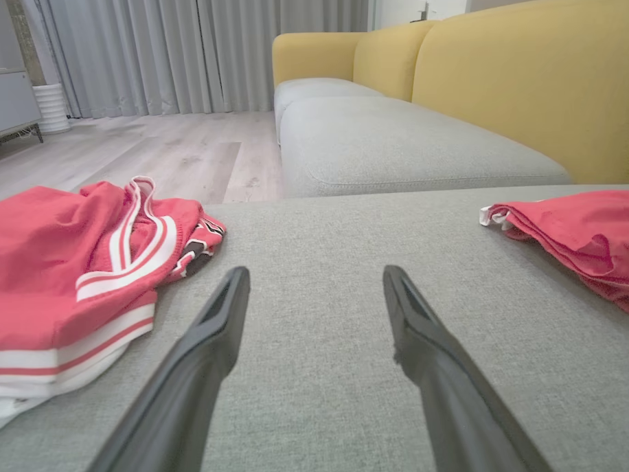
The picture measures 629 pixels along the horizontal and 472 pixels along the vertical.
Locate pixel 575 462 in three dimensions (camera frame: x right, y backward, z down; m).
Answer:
(0.125, -0.148, 0.108)

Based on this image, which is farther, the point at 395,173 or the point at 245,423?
the point at 395,173

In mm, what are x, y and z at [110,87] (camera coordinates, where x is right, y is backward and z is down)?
(-2019, -3345, -1475)

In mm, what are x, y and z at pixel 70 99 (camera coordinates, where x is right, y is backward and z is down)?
(-2425, -3325, -1362)

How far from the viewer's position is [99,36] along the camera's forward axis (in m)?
3.147

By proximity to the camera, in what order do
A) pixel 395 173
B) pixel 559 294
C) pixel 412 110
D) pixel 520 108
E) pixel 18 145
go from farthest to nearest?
pixel 18 145
pixel 412 110
pixel 520 108
pixel 395 173
pixel 559 294

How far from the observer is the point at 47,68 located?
308.7 centimetres

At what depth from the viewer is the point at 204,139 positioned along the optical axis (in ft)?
8.048

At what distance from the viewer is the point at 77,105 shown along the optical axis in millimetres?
3360

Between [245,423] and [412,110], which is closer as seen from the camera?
[245,423]

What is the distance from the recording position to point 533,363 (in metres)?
0.192

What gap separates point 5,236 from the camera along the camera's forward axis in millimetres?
236

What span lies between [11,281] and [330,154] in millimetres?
591

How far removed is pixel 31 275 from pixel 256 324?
168 mm

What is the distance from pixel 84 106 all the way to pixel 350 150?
3.739 metres

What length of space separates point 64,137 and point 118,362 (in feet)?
10.237

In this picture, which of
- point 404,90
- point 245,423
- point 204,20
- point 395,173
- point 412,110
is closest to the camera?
point 245,423

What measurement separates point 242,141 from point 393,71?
44.70 inches

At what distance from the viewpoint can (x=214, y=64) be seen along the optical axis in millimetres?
3383

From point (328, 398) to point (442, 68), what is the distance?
4.729 feet

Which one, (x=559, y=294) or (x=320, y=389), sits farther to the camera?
(x=559, y=294)

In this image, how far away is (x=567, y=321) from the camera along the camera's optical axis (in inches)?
8.65

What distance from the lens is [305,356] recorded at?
0.663ft
